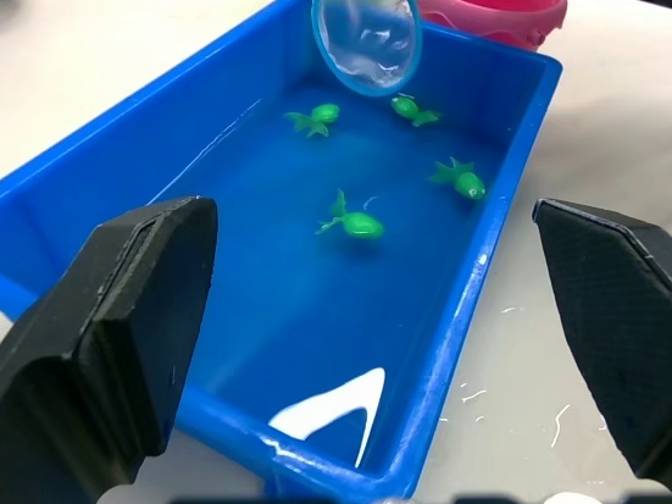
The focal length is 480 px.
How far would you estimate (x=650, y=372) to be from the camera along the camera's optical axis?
0.211 feet

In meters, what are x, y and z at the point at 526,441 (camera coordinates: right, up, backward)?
(0.085, -0.084, -0.212)

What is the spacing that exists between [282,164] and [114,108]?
10.8 cm

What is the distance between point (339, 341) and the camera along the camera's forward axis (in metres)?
0.229

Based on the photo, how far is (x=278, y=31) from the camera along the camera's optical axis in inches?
12.24

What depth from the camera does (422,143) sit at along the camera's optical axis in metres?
0.324

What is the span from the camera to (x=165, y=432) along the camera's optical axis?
0.235ft

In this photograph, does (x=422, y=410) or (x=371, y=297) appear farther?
(x=371, y=297)

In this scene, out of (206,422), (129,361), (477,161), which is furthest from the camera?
(477,161)

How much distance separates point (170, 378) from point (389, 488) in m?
0.085

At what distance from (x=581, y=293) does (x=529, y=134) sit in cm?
20.0

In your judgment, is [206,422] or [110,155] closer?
[206,422]

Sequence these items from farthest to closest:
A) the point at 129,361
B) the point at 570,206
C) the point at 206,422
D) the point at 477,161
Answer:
the point at 477,161 > the point at 206,422 > the point at 570,206 > the point at 129,361

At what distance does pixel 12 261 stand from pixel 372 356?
161 mm

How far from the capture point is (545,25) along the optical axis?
28.5 cm

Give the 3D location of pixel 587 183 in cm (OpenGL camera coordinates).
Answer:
(17.8, 4.8, -32.9)

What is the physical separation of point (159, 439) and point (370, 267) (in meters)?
0.193

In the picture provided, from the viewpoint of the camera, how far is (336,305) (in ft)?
0.791

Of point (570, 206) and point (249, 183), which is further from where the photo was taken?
point (249, 183)

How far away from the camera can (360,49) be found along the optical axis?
0.904 ft

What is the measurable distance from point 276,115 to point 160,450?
0.974 ft

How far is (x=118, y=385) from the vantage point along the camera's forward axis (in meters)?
0.062

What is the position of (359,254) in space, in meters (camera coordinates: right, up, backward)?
(0.013, -0.001, -0.262)
